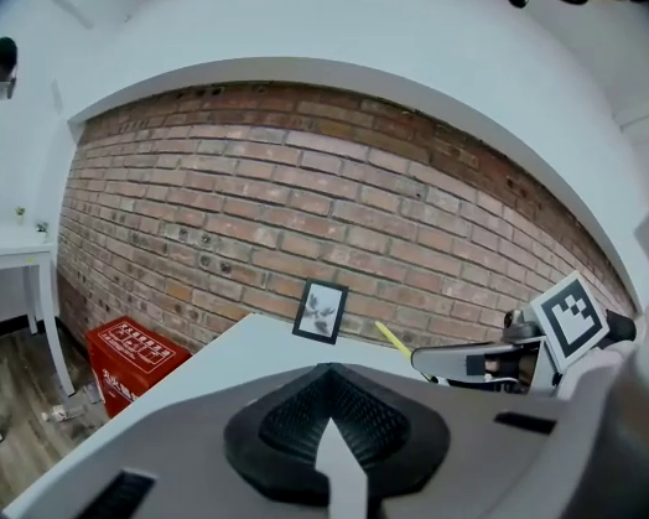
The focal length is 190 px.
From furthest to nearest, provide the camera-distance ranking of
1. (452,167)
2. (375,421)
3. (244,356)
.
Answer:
(452,167) → (244,356) → (375,421)

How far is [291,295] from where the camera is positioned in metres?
0.500

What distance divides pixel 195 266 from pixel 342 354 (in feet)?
1.627

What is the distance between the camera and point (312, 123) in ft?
1.583

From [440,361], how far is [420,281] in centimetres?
37.4

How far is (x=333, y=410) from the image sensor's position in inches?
3.72

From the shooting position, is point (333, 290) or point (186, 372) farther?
point (333, 290)

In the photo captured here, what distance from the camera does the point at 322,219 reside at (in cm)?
49.1

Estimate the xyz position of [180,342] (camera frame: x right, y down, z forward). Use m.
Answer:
(-0.502, 0.284, 0.518)

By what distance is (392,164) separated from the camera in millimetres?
479

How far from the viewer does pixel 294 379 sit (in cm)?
8.9

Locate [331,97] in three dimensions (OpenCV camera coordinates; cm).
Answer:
(2.1, -50.2, 47.5)

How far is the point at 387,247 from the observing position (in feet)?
1.605

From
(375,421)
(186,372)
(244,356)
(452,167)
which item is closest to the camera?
(375,421)

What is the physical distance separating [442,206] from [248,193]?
55.7 cm

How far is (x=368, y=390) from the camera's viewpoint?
7.3 centimetres

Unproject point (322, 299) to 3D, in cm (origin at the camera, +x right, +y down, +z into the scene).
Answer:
(-0.5, 10.2, 47.0)

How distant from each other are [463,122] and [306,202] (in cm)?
51.1

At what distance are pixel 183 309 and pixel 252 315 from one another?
263 mm

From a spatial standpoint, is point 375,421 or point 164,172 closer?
point 375,421

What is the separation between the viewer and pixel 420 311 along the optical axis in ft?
1.607

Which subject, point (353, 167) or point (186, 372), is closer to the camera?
point (186, 372)

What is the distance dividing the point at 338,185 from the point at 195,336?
2.133 feet
